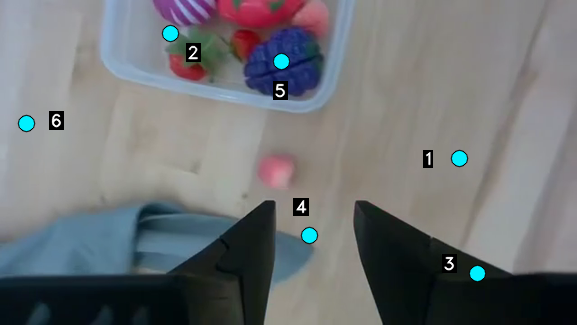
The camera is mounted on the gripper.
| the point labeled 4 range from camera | 26 centimetres |
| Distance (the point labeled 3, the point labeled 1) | 21 centimetres |
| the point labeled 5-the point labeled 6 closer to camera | the point labeled 5 |
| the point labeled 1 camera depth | 24 centimetres |
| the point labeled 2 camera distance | 25 centimetres |
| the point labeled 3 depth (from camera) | 6 centimetres |
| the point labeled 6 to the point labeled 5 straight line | 26 centimetres |
